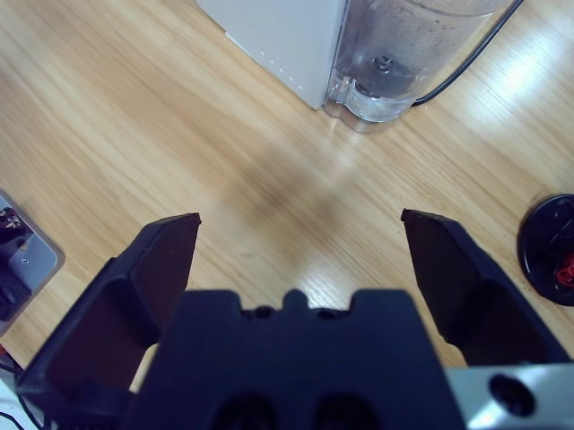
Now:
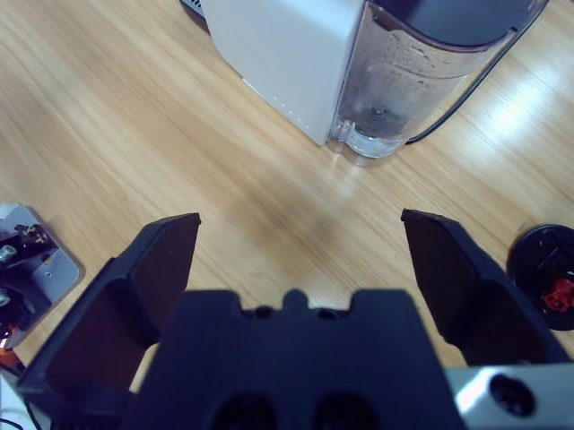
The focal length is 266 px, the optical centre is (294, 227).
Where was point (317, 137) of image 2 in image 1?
[312, 99]
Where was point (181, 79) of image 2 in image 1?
[155, 36]
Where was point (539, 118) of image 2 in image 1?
[557, 76]
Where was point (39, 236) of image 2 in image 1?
[10, 221]
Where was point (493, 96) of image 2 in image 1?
[508, 50]
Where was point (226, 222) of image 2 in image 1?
[214, 199]
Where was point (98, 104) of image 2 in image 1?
[64, 69]
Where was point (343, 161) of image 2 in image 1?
[342, 127]
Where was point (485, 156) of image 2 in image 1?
[499, 119]
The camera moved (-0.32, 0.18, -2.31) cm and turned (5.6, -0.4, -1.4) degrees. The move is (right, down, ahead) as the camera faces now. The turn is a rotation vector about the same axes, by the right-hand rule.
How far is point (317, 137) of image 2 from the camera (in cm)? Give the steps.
Same point in image 1: (312, 99)
Lens distortion: small
Without the rotation = (312, 99) rotated by (-5.6, 0.4, 1.4) degrees = (316, 130)
Parallax in y = 130 - 137 = -7 px, too small to triangulate
Depth ~ 28.5 cm
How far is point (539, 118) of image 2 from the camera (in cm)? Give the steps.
Same point in image 1: (557, 76)
Lens distortion: too large to triangulate
Depth ~ 30.8 cm
